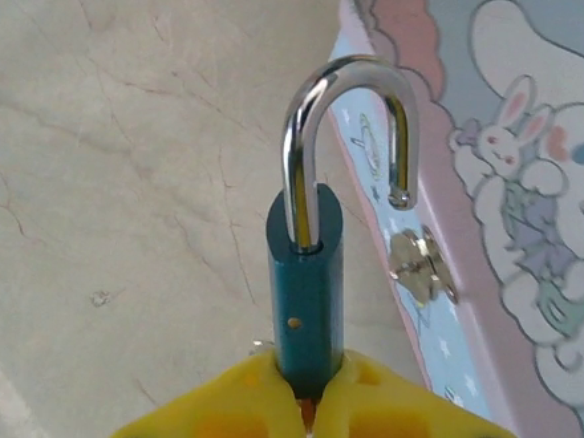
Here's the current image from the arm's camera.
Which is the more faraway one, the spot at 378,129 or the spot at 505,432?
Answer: The spot at 378,129
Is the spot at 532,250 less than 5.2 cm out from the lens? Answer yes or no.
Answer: No
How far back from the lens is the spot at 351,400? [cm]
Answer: 7.5 cm
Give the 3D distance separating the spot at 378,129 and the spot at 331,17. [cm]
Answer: 7.5 cm
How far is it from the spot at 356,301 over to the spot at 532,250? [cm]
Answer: 8.1 cm
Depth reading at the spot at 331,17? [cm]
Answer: 21.2 cm
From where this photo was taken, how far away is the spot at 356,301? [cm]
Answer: 19.9 cm
